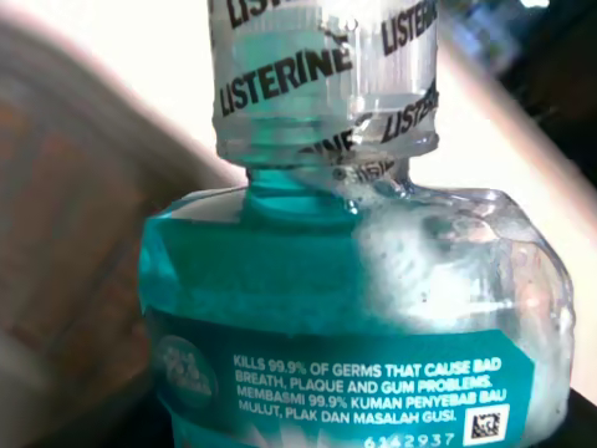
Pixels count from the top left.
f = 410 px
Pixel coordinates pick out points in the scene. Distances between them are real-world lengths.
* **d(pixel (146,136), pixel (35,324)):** 20.6 centimeters.
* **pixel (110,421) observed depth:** 6.5 centimeters.
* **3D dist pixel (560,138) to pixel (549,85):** 6.9 centimeters.
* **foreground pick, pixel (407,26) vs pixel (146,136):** Pixel (407,26).
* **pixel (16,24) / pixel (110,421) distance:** 22.7 centimeters.
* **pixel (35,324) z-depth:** 33.3 centimeters.
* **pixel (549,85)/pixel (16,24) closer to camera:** Pixel (16,24).
